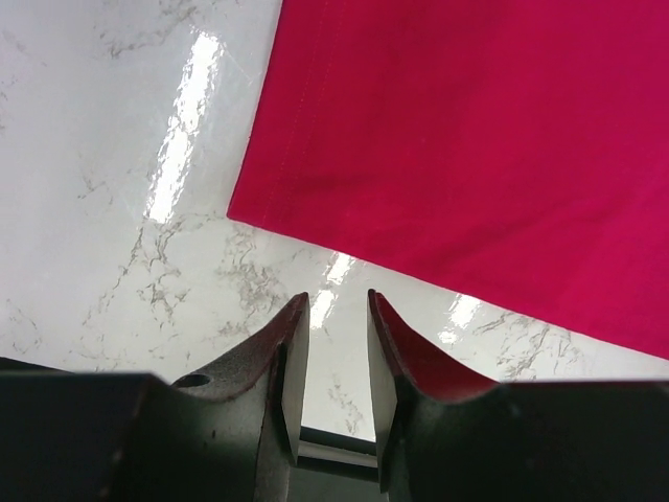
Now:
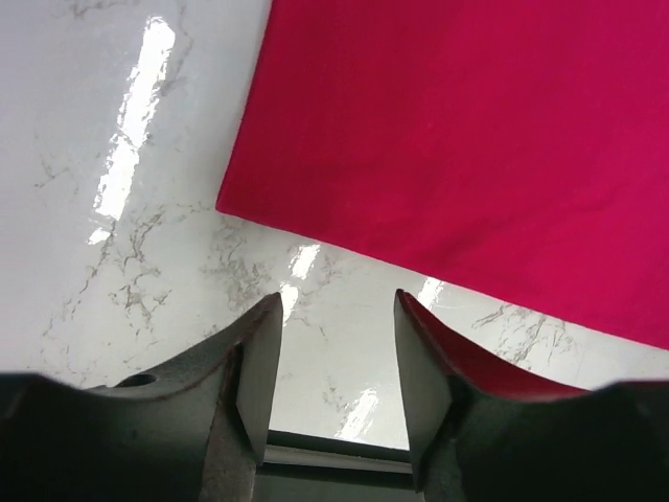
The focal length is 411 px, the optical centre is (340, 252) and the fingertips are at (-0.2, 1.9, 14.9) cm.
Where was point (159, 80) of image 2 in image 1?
[179, 106]
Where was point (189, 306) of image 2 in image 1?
[206, 304]
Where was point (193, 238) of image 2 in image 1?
[209, 244]
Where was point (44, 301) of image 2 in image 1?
[84, 295]
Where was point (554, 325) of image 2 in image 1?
[559, 335]
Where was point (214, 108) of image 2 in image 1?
[227, 129]
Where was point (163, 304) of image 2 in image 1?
[183, 301]
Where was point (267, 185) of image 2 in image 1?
[274, 196]
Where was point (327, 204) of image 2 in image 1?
[329, 213]
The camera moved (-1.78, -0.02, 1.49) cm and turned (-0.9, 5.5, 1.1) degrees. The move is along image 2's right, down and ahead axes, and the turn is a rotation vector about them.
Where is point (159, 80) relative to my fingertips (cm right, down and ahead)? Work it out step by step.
In image 1: (179, 106)
Lens distortion: small
With the camera's turn undone = (179, 106) rotated by (0.9, -5.5, -1.1) degrees = (127, 96)
Shift in x = 127 - 159 = -32 px
Pixels from centre = 127 - 340 = -213 px
Depth = (focal length * move right - pixels from centre * move ahead) / shift = (411 * (-1.78) - (-213) * 1.49) / (-32) = (-731.58 - (-317.37)) / (-32) = -414.21 / (-32) = 12.9 cm
Right of the camera = (x - centre x) * depth / focal length = (159 - 340) * 12.9 / 411 = -5.7 cm
Down from the camera = (y - centre y) * depth / focal length = (80 - 252) * 12.9 / 411 = -5.4 cm
From the fingertips = (right, down, depth) - fingertips = (-5.7, -5.4, 12.9) - (-0.2, 1.9, 14.9) = (-5.5, -7.3, -2.0) cm
Is that point where the fingertips would close? no
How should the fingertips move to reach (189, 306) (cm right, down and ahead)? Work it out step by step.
In image 1: (206, 304)
Lens distortion: small
With the camera's turn undone = (206, 304) rotated by (0.9, -5.5, -1.1) degrees = (162, 302)
Shift in x = 162 - 189 = -27 px
Pixels from centre = 162 - 340 = -178 px
Depth = (focal length * move right - pixels from centre * move ahead) / shift = (411 * (-1.78) - (-178) * 1.49) / (-27) = (-731.58 - (-265.22)) / (-27) = -466.36 / (-27) = 17.3 cm
Right of the camera = (x - centre x) * depth / focal length = (189 - 340) * 17.3 / 411 = -6.4 cm
Down from the camera = (y - centre y) * depth / focal length = (306 - 252) * 17.3 / 411 = 2.3 cm
From the fingertips = (right, down, depth) - fingertips = (-6.4, 2.3, 17.3) - (-0.2, 1.9, 14.9) = (-6.2, 0.4, 2.4) cm
Is that point where the fingertips would close? no
